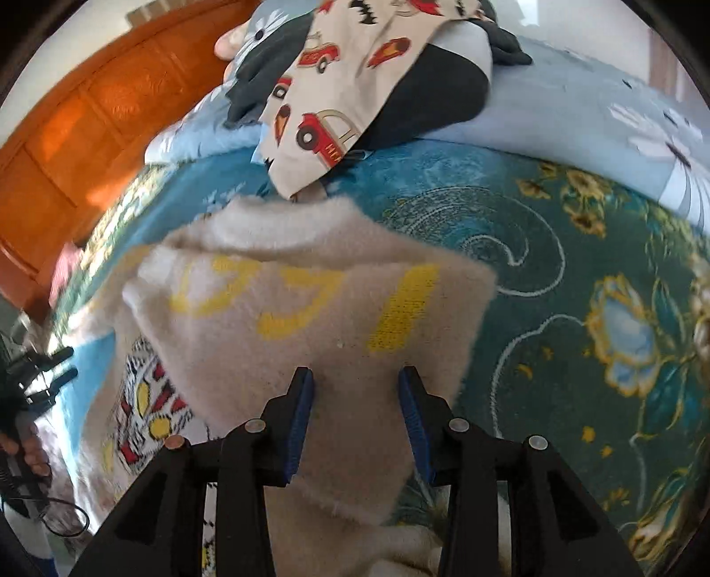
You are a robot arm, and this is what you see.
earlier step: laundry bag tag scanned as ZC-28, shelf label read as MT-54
<question>Compared with the fuzzy beige sweater at (311, 311), is the car-print garment at (346, 89) farther from the camera?</question>
<answer>yes</answer>
<question>Less than 7.7 centimeters between the lens and the surface at (384, 389)?</question>
<answer>no</answer>
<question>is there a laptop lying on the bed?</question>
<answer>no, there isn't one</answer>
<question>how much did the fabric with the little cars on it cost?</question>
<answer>can't tell from a photo</answer>
<question>How far from the camera would you say the surface at (379, 95) is? Tell me briefly.</question>
<answer>Close to 19.4 centimeters.</answer>
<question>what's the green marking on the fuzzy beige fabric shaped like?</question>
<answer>the markings on the fuzzy beige fabric are yellow, not green, and they look like curved strokes and a slanted bar.</answer>
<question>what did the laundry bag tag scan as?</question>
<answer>the laundry bag tag scanned as ZC-28.</answer>
<question>Please tell me the depth of the teal floral blanket at (577, 266) as seen from the camera. Tell me briefly.</question>
<answer>It's 13.7 centimeters away.</answer>
